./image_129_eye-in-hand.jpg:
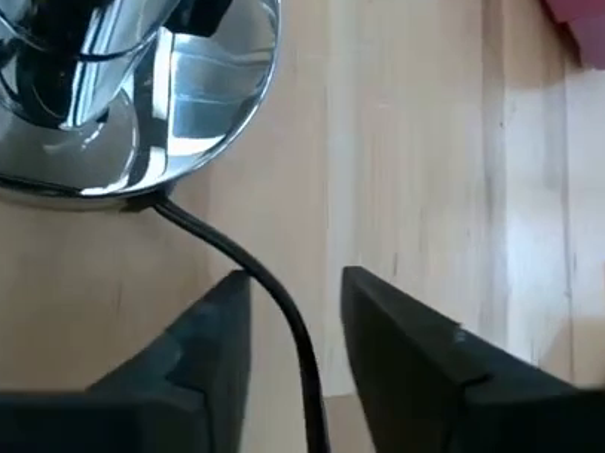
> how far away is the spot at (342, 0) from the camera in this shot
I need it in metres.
0.158
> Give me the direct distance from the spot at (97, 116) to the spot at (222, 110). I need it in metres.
0.029
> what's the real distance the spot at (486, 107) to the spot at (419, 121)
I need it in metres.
0.040
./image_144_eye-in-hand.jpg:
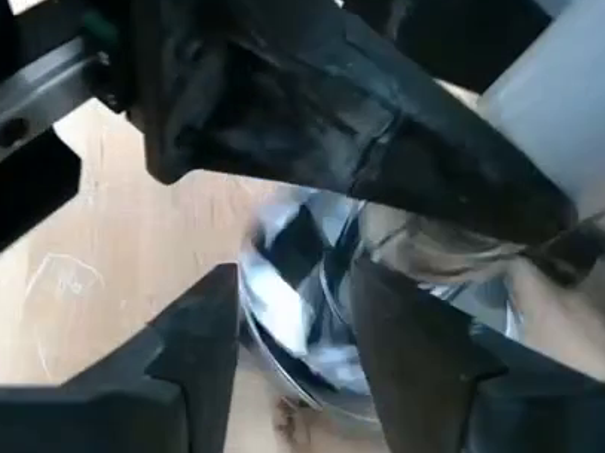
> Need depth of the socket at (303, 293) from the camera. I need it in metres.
0.188
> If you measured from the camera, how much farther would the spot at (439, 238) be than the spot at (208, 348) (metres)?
0.038
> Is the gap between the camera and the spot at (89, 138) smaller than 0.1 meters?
no
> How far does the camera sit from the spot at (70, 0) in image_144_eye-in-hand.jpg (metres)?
0.084
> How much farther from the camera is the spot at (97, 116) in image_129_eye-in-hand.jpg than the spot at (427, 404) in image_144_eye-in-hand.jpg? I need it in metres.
0.020
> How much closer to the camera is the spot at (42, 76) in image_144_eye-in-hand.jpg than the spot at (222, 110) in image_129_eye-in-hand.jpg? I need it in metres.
0.032
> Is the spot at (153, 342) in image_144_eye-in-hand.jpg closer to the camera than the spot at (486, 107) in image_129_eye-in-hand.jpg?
yes
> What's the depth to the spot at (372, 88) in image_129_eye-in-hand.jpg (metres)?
0.162
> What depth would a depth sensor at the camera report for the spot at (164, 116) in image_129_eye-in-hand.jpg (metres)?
0.104
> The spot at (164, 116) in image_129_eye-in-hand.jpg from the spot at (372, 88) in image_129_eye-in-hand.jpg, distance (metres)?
0.082
